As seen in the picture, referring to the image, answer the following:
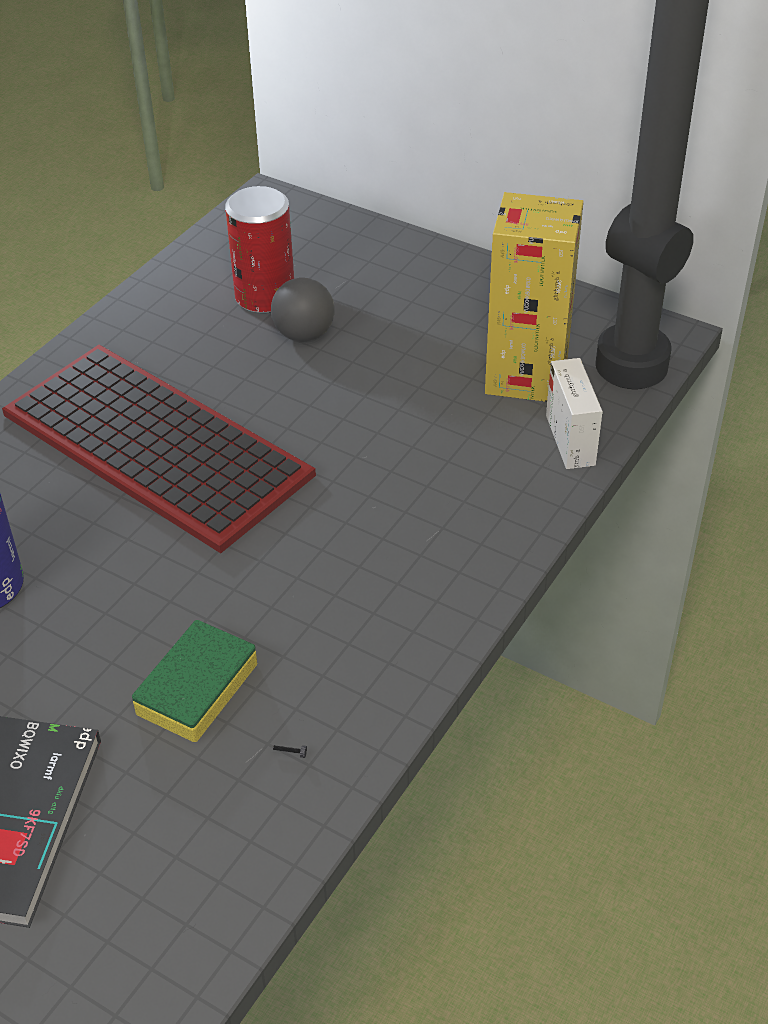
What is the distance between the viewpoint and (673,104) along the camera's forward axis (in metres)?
1.216

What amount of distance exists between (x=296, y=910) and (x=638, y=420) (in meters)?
0.618

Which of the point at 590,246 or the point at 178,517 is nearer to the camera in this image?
the point at 178,517

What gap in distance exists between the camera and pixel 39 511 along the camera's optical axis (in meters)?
1.317

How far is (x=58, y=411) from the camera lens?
4.565ft

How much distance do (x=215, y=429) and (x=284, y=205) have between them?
0.259 metres

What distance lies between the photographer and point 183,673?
45.16 inches

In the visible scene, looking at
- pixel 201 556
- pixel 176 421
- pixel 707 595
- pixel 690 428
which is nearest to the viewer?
pixel 201 556

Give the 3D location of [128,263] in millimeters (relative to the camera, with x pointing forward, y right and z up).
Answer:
(2836, -514, 500)

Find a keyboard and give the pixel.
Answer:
(160, 446)

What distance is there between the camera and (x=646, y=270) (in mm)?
1328

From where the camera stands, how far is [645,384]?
1421 millimetres

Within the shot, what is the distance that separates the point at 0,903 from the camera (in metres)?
1.013

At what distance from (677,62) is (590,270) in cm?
39.8

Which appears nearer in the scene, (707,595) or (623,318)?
(623,318)

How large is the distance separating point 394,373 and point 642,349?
25.2 cm

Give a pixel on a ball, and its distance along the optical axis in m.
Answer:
(302, 309), 1.442 m

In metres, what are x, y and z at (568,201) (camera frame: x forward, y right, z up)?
(1.326, 0.173, 0.292)

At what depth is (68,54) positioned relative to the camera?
3459mm
